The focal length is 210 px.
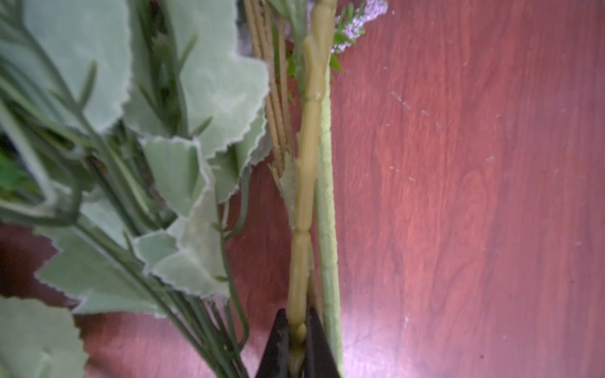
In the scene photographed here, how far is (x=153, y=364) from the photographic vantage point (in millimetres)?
101

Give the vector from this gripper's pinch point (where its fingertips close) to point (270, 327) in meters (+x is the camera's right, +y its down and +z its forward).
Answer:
(-0.013, 0.011, 0.013)

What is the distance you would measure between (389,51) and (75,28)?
0.13m

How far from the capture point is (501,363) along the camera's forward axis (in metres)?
0.12

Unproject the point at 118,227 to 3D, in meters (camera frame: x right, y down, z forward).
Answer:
(-0.053, 0.008, 0.063)

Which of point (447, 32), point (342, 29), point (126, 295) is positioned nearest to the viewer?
point (126, 295)

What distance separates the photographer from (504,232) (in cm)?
12.3

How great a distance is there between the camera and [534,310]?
0.12 metres

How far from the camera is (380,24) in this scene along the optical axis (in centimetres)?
11.5

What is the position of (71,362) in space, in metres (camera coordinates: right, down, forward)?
(-0.089, 0.060, 0.083)

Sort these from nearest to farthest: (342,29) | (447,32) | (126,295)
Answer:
(126,295) → (342,29) → (447,32)

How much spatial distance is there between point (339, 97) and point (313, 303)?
3.72 inches

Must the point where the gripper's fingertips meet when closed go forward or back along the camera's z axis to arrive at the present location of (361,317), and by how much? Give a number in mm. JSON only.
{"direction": "forward", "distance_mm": 19}

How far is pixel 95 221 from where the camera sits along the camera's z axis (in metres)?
0.06

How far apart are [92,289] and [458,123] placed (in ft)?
0.58

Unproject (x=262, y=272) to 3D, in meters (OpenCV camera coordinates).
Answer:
(-0.017, 0.035, 0.107)

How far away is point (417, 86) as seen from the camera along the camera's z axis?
117mm

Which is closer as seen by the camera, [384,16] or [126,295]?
[126,295]

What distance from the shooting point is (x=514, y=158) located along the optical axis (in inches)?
4.89

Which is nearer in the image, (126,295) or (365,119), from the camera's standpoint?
(126,295)

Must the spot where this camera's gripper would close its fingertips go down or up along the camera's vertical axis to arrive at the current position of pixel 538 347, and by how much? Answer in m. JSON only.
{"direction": "down", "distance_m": 0.032}

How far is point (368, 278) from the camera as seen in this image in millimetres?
114

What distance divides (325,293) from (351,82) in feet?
0.33

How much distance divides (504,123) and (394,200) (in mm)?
80

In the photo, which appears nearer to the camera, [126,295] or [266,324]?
[126,295]

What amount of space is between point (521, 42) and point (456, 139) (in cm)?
6.9

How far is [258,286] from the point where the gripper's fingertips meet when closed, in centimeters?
2.4
